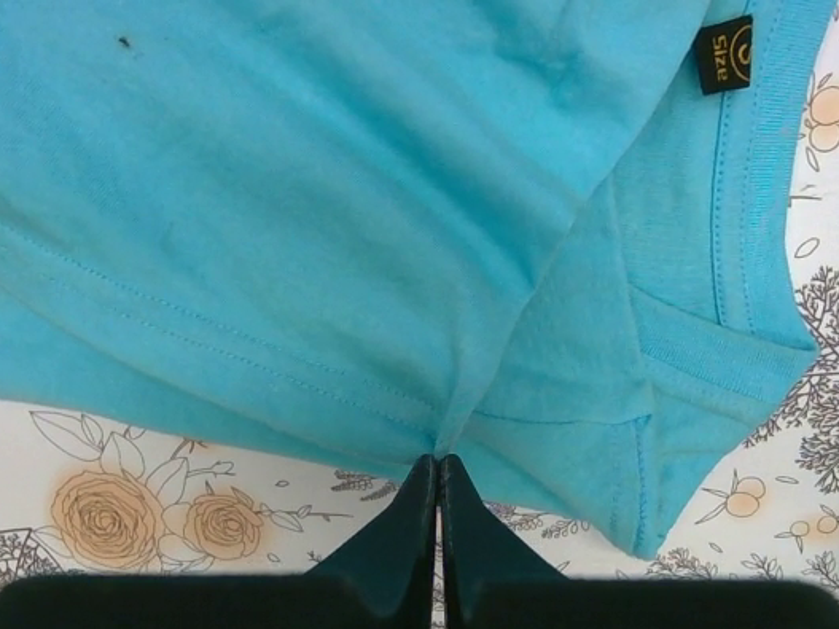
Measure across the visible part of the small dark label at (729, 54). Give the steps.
Real size ≈ 1.4 cm
Edges: (697, 61), (750, 50)
Apparent size = √((750 - 697)² + (61 - 50)²) = 54 px
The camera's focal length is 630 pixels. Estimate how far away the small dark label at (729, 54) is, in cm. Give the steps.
Distance from the camera = focal length × real size / apparent size = 630 × 1.4 / 54 = 16.3 cm
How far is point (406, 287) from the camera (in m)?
0.159
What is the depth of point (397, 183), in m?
0.155
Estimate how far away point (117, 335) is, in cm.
16.6
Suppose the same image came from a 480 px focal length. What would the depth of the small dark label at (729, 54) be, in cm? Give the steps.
Distance from the camera = focal length × real size / apparent size = 480 × 1.4 / 54 = 12.4 cm
